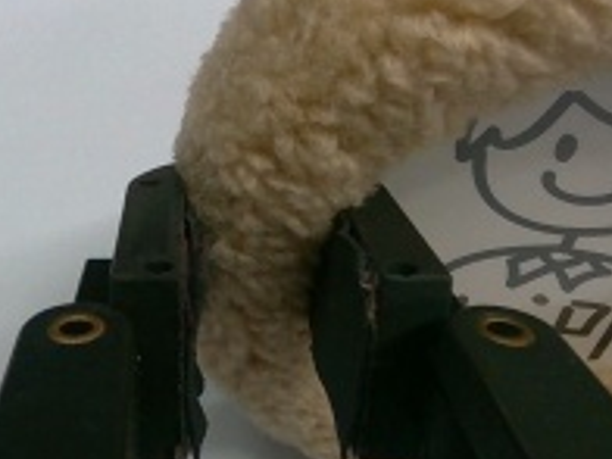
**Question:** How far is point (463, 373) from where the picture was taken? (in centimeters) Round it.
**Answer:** 7 centimeters.

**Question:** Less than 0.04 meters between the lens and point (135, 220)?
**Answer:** No.

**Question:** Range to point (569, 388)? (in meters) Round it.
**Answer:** 0.07 meters.

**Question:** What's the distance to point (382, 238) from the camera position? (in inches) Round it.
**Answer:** 3 inches.

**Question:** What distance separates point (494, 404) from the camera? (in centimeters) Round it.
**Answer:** 7 centimeters.

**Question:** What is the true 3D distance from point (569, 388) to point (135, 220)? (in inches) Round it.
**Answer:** 2 inches.

